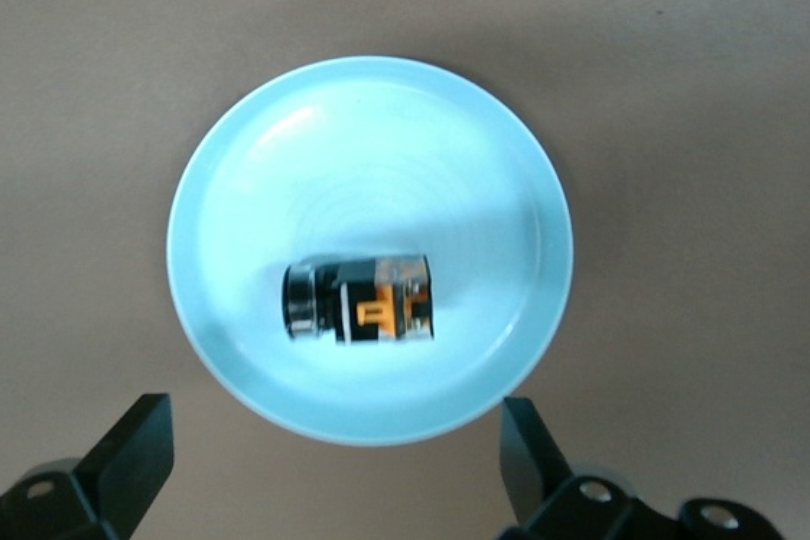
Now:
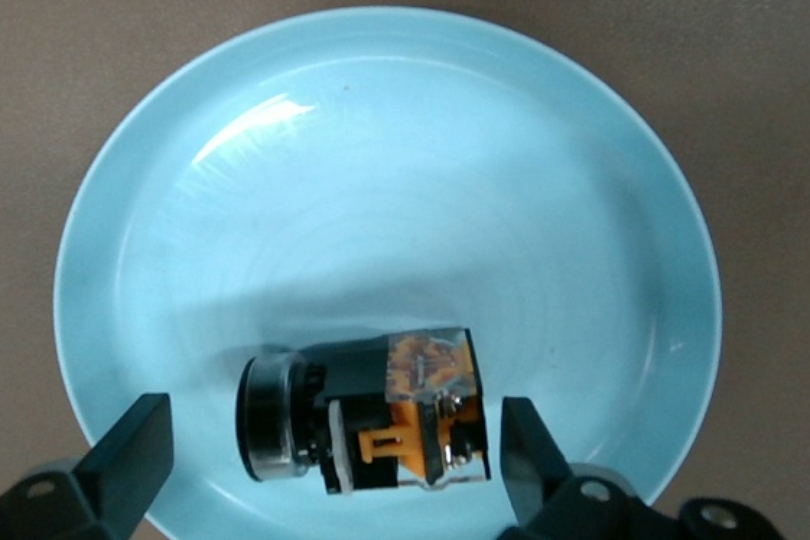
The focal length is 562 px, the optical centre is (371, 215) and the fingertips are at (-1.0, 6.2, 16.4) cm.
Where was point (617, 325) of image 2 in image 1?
[516, 260]
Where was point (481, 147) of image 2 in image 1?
[438, 142]
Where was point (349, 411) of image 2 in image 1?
[351, 291]
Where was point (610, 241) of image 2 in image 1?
[513, 207]
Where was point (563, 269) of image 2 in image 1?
[485, 222]
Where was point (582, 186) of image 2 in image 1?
[497, 171]
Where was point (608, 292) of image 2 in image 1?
[511, 238]
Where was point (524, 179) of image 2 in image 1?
[464, 164]
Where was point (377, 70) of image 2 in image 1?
[377, 91]
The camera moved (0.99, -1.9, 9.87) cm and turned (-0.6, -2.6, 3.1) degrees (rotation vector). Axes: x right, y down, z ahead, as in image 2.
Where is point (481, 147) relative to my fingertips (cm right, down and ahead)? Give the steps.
Same point in image 1: (438, 142)
Lens distortion: small
With the camera's turn undone = (438, 142) rotated by (0.6, 2.6, -3.1) degrees = (460, 131)
Parallax in x = 460 - 481 = -21 px
Pixels from centre = 460 - 371 = 89 px
Depth = (focal length * move right - pixels from centre * move ahead) / parallax = (562 * 0.99 - 89 * 9.87) / (-21) = (556.38 - 878.43) / (-21) = -322.05 / (-21) = 15.3 cm
Right of the camera = (x - centre x) * depth / focal length = (481 - 371) * 15.3 / 562 = 3.0 cm
Down from the camera = (y - centre y) * depth / focal length = (147 - 215) * 15.3 / 562 = -1.9 cm
From the fingertips = (right, down, depth) - fingertips = (3.0, -1.9, 15.3) - (-1.0, 6.2, 16.4) = (4.0, -8.1, -1.1) cm
Between the fingers? no
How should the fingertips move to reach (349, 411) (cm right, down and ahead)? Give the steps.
Same point in image 1: (351, 291)
Lens distortion: small
With the camera's turn undone = (351, 291) rotated by (0.6, 2.6, -3.1) degrees = (380, 285)
Parallax in y = 285 - 411 = -126 px
Pixels from centre = 285 - 215 = 70 px
Depth = (focal length * move down - pixels from centre * move ahead) / parallax = (562 * (-1.9) - 70 * 9.87) / (-126) = (-1067.8 - 690.9) / (-126) = -1758.7 / (-126) = 14.0 cm
Right of the camera = (x - centre x) * depth / focal length = (349 - 371) * 14.0 / 562 = -0.5 cm
Down from the camera = (y - centre y) * depth / focal length = (411 - 215) * 14.0 / 562 = 4.9 cm
From the fingertips = (right, down, depth) - fingertips = (-0.5, 4.9, 14.0) - (-1.0, 6.2, 16.4) = (0.5, -1.3, -2.4) cm
Between the fingers? maybe
